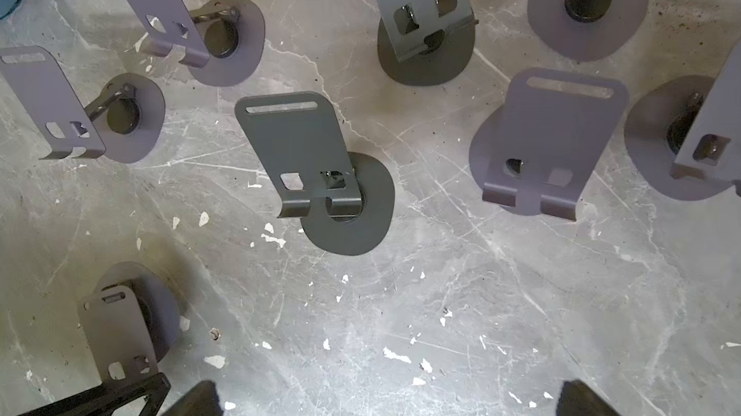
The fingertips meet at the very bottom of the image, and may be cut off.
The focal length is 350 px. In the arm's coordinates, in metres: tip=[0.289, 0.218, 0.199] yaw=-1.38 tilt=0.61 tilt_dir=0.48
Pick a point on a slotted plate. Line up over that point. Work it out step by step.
Slotted plate: pixel (28, 65)
Where the gripper would land: (430, 298)
Offset right in the picture ≈ -0.297 m
Offset up in the picture ≈ 0.165 m
Picture right, in the arm's axes = (cos(yaw), sin(yaw)) = (cos(-1.38), sin(-1.38)) = (0.190, -0.982)
Picture up, in the arm's axes = (-sin(yaw), cos(yaw)) = (0.982, 0.190)
Move = offset right × picture right + offset up × picture up = -0.297 × (0.190, -0.982) + 0.165 × (0.982, 0.190) = (0.106, 0.323) m
New position = tip + move = (0.289, 0.218) + (0.106, 0.323) = (0.395, 0.541) m
Length of the move = √(0.106² + 0.323²) = 0.340 m
Lined up before the move (within 0.02 m)? 0.340 ≥ 0.02, so no
